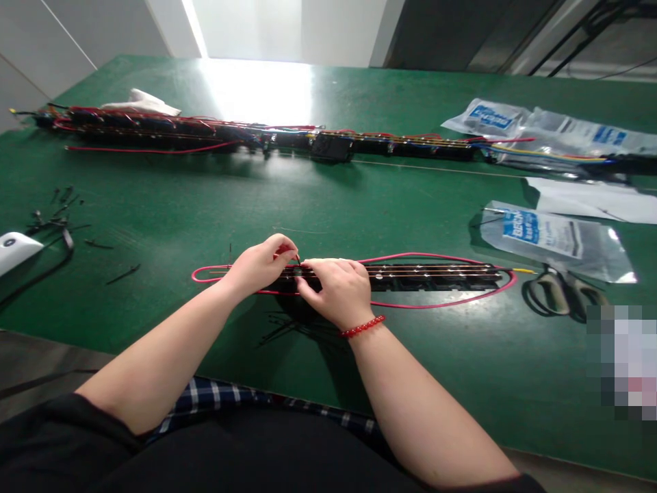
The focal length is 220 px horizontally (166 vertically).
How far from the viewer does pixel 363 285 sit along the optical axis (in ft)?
1.05

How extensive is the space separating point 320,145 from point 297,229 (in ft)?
0.94

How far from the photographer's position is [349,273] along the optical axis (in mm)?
317

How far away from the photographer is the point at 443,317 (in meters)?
0.37

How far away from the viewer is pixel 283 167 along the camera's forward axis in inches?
20.52

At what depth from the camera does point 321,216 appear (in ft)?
1.47

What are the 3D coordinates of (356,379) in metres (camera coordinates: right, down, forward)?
(0.035, 0.238, 0.308)

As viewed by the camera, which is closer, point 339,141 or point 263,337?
point 263,337

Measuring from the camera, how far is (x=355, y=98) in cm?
68.5

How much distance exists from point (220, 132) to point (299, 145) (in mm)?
201

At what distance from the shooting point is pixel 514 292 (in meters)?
0.41

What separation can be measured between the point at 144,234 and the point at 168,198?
0.12 m

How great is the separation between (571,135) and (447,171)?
33.4 cm

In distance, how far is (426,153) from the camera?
0.57 m

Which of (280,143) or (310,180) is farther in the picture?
(280,143)

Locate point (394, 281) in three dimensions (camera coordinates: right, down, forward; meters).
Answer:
(0.100, 0.074, 0.374)

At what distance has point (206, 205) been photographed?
17.08 inches

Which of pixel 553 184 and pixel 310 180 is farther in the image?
pixel 553 184

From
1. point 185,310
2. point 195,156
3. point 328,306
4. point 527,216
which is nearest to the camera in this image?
point 185,310

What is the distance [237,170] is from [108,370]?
517 millimetres

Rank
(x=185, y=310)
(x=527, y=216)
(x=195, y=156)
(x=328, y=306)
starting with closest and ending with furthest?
(x=185, y=310)
(x=328, y=306)
(x=527, y=216)
(x=195, y=156)

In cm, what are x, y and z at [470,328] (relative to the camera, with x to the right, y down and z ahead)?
(20.4, 16.1, 36.8)

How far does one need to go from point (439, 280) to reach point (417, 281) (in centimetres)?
3.5
